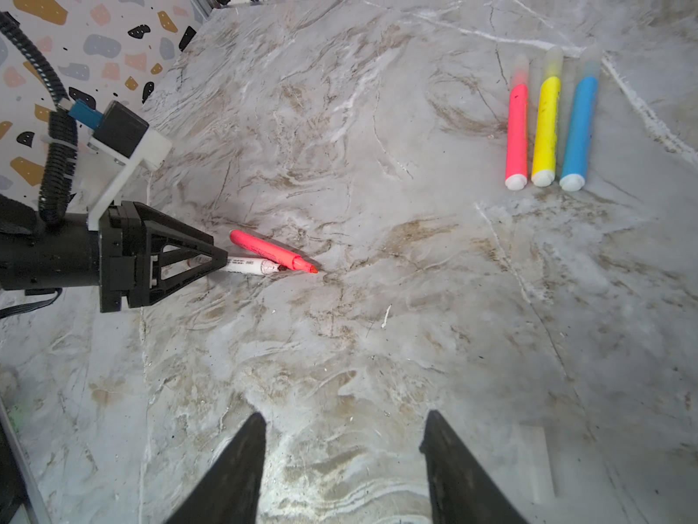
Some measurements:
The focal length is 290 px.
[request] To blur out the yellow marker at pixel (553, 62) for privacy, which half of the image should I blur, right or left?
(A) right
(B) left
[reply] A
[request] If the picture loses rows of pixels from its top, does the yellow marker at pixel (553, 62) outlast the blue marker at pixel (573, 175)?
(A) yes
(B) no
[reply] B
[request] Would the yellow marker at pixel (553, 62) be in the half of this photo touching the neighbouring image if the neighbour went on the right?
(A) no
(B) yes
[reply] B
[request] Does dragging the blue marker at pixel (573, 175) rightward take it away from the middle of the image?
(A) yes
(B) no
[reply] A
